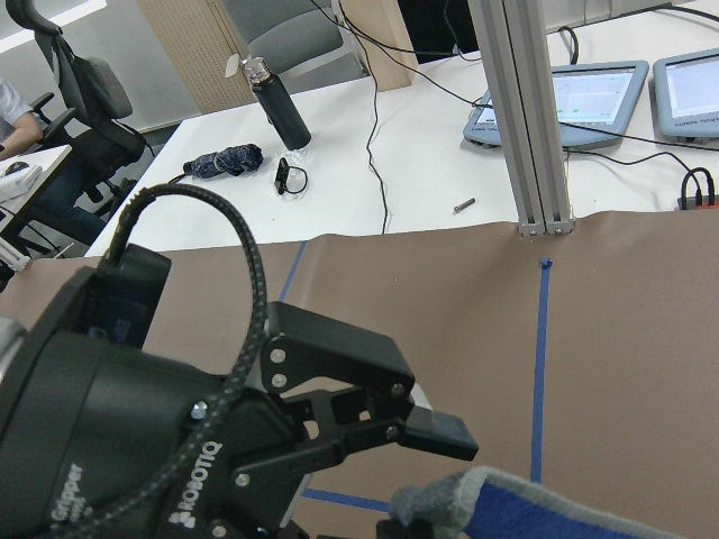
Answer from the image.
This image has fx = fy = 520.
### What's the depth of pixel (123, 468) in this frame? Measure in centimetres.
18

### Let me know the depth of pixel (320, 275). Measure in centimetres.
83

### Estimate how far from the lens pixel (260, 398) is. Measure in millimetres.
208

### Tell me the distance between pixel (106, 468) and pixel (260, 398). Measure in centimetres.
6

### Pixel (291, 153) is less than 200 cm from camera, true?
Yes

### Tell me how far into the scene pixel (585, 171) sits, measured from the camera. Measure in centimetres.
89

